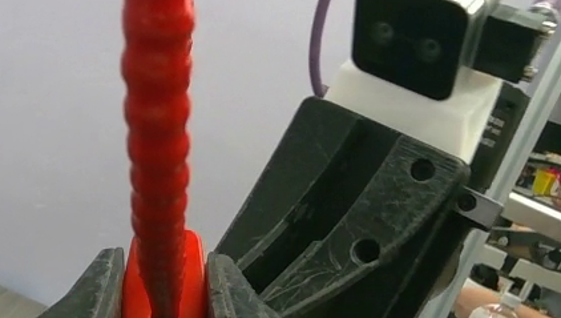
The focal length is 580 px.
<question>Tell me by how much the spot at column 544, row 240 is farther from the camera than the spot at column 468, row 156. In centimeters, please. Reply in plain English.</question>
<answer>With the spot at column 468, row 156 set to zero depth, the spot at column 544, row 240 sits at 79.6 centimeters.</answer>
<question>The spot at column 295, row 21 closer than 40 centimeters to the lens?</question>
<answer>No</answer>
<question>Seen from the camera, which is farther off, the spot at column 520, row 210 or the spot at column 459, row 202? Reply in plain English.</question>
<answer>Between the spot at column 520, row 210 and the spot at column 459, row 202, the more distant from the lens is the spot at column 520, row 210.</answer>
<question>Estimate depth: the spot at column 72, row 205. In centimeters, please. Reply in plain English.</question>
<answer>The depth of the spot at column 72, row 205 is 83.2 centimeters.</answer>
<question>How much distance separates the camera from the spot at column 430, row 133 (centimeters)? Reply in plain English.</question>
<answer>Relative to the camera, the spot at column 430, row 133 sits at a depth of 22.1 centimeters.</answer>
